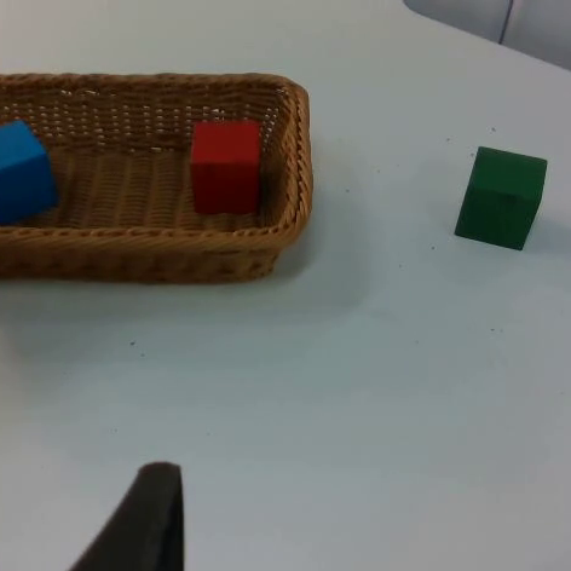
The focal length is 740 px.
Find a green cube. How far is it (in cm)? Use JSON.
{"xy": [502, 196], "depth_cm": 52.5}
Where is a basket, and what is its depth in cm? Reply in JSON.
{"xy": [107, 247], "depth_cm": 47.9}
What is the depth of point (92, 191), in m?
0.595
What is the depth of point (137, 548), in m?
0.089
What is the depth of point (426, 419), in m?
0.457
